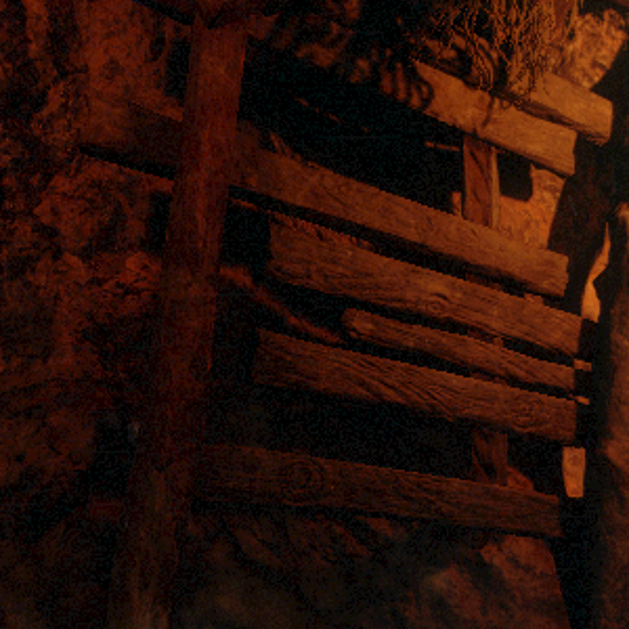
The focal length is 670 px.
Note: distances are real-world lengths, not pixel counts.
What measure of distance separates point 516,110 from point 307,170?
1.30 meters

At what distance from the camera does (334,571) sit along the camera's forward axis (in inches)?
139

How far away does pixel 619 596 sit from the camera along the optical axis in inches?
136

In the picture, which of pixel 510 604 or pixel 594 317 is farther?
pixel 594 317

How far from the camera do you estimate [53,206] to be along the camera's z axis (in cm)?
310

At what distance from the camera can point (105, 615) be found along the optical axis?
2443 millimetres

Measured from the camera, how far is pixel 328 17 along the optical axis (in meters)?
3.52

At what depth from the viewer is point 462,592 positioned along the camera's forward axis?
341cm

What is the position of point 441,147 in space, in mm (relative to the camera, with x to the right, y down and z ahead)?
(722, -922, 4269)

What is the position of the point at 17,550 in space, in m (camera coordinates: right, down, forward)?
(-1.26, 1.00, 2.62)

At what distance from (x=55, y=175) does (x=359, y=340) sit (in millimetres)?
1593

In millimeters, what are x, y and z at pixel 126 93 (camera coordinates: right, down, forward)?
(-900, -1005, 3363)

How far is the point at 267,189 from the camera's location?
124 inches

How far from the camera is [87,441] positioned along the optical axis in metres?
3.01

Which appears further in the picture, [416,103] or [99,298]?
[416,103]

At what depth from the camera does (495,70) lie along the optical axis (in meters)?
3.96

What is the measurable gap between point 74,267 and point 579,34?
3.31m

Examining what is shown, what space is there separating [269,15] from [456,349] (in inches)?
68.8

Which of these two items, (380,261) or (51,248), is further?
(380,261)

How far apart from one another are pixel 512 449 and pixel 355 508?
48.5 inches

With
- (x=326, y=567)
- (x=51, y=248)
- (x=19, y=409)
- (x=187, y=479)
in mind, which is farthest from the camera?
(x=326, y=567)

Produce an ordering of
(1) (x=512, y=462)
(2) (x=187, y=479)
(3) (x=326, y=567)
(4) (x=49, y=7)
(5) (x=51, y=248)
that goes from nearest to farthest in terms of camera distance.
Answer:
(2) (x=187, y=479), (5) (x=51, y=248), (4) (x=49, y=7), (3) (x=326, y=567), (1) (x=512, y=462)

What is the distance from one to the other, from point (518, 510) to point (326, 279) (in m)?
1.62
